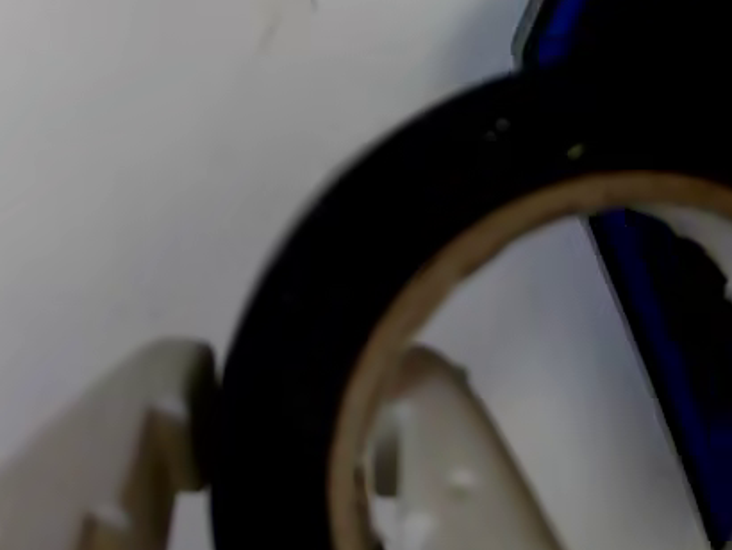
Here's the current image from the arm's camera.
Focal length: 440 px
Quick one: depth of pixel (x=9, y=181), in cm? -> Approx. 12.7 cm.
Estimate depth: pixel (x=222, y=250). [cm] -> Approx. 14.4 cm.
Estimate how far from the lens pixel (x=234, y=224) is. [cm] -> Approx. 14.3 cm.
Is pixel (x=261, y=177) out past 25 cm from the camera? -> No.
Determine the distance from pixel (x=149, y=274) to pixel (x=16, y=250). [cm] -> Approx. 4.5 cm.
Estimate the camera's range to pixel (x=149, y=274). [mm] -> Approx. 142 mm.
